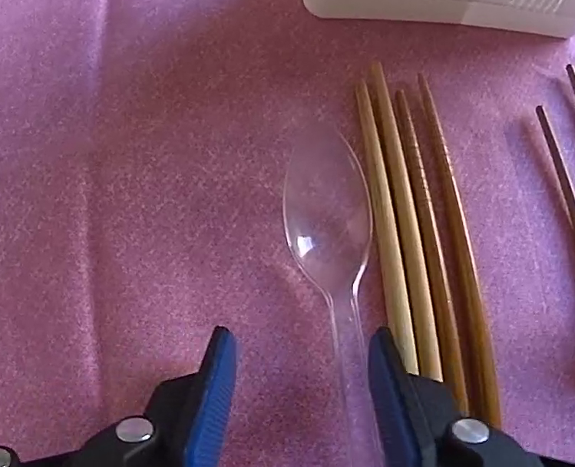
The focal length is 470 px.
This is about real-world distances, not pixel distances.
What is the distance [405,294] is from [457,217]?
3.2cm

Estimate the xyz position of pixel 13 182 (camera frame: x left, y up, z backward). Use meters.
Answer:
(0.101, 0.018, -0.152)

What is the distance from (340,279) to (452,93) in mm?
85

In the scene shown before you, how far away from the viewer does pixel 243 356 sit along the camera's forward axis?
0.138 metres

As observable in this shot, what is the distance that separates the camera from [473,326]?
0.456 feet

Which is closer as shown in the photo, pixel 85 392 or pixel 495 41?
pixel 85 392

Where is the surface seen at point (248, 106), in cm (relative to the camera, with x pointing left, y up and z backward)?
(1.4, 4.5, -16.3)

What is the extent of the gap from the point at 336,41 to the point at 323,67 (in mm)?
14

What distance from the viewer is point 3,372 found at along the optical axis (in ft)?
0.434

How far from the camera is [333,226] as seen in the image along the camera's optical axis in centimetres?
15.0

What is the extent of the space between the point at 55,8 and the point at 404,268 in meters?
0.184

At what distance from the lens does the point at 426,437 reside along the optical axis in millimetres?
76

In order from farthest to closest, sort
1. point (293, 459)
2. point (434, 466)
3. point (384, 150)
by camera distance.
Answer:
point (384, 150) > point (293, 459) > point (434, 466)

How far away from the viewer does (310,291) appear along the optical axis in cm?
14.4

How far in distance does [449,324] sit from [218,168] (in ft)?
0.295

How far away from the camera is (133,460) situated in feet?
0.231

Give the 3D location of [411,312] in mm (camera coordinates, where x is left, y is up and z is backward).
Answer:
(-39, -25, -142)

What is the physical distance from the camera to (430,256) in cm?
14.6

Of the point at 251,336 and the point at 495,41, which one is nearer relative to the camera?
the point at 251,336

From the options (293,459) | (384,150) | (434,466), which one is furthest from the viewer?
(384,150)

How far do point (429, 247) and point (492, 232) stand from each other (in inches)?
1.01

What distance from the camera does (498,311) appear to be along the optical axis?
0.143 metres

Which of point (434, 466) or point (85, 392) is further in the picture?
point (85, 392)
